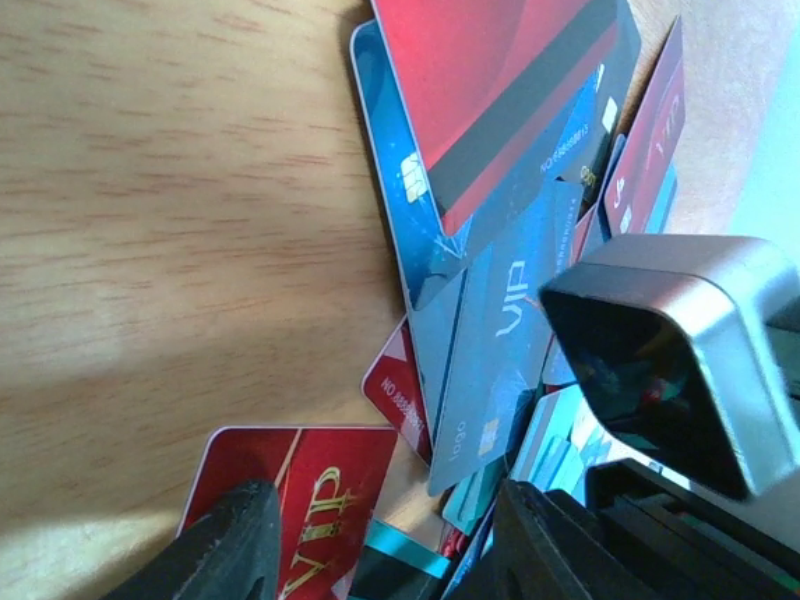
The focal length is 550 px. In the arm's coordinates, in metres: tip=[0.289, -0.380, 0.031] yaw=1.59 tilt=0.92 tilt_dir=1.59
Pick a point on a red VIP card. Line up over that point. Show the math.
Red VIP card: pixel (326, 469)
Going straight down, the gripper lands at: (308, 466)
Offset right in the image ≈ 0.005 m
Offset up in the image ≈ -0.004 m
Image right, in the arm's axes = (cos(yaw), sin(yaw)) = (cos(1.59), sin(1.59)) = (-0.019, 1.000)
Image up, in the arm's axes = (-sin(yaw), cos(yaw)) = (-1.000, -0.019)
Move = offset right × image right + offset up × image up = 0.005 × (-0.019, 1.000) + (-0.004) × (-1.000, -0.019) = (0.004, 0.005) m
New position = tip + move = (0.289, -0.380) + (0.004, 0.005) = (0.293, -0.375) m
Distance to move = √(0.004² + 0.005²) = 0.006 m
Lined up before the move (within 0.02 m)? 0.006 < 0.02, so yes
